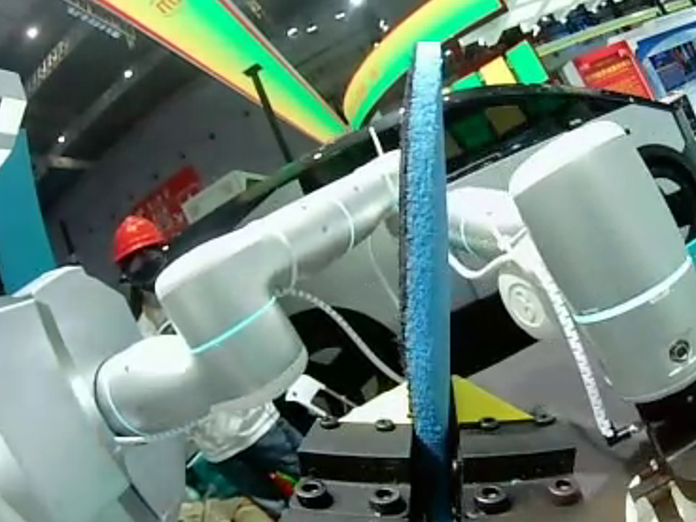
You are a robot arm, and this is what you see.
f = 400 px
The camera sees the surface at (636, 103) at a depth of 221 cm.
distance from the surface at (636, 103) to the surface at (295, 21) is roughly 579 cm
The distance from the camera to the surface at (295, 21) is 608 cm.
Straight-line distance, the surface at (375, 84) to the surface at (657, 38): 542 cm.
The surface at (657, 38) sits 488 cm from the camera.
The estimated depth of the surface at (261, 205) from the camera is 293 cm.
